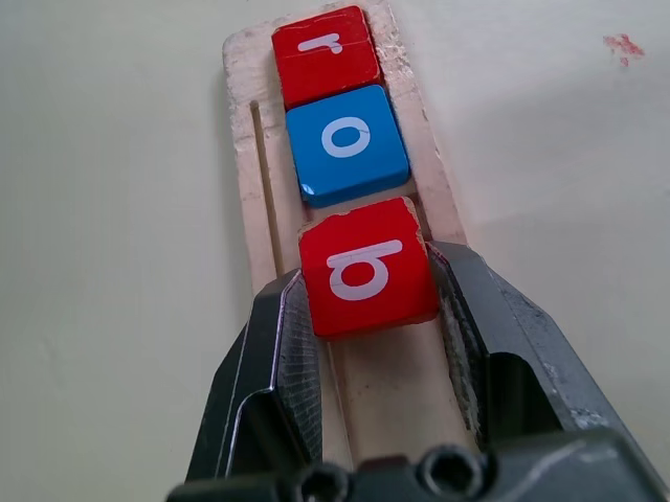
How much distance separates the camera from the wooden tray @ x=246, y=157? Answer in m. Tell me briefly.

Roughly 0.126 metres.

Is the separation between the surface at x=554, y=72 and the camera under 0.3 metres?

yes

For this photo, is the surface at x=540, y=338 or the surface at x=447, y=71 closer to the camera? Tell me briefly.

The surface at x=540, y=338 sits closer.

